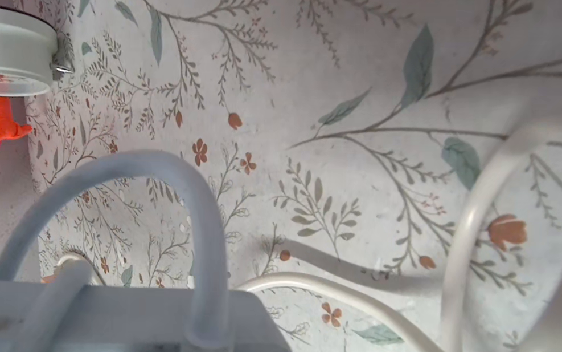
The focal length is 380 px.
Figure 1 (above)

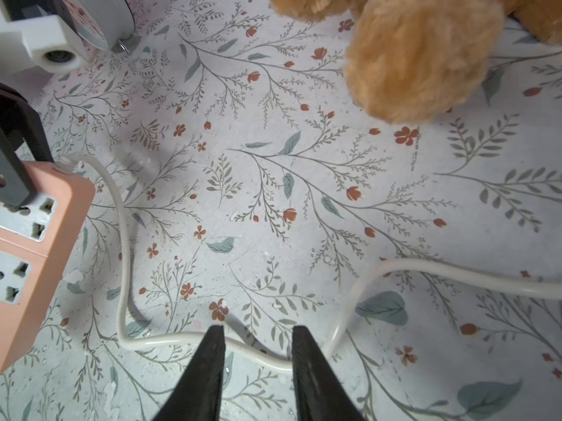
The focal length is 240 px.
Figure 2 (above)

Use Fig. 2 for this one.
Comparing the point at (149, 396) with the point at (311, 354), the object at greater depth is the point at (149, 396).
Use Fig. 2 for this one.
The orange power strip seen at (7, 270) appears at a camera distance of 149mm.
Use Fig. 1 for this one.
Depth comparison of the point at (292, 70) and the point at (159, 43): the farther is the point at (159, 43).
